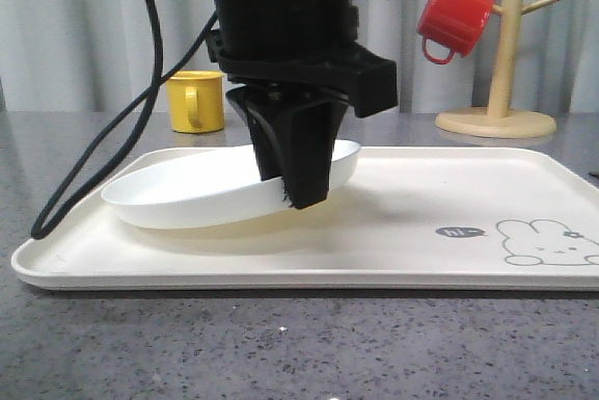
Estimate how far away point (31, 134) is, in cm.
78.7
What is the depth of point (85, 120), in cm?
78.2
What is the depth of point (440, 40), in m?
0.62
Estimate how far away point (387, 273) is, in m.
0.26
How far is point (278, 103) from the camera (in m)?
0.25
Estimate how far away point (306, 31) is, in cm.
23.9
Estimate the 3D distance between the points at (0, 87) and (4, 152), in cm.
10.2
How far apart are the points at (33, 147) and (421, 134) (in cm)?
60.5
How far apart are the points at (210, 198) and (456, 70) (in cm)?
57.6
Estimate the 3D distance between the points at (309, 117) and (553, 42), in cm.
66.0
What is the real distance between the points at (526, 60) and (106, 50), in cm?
64.6
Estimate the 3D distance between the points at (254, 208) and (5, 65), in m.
0.69
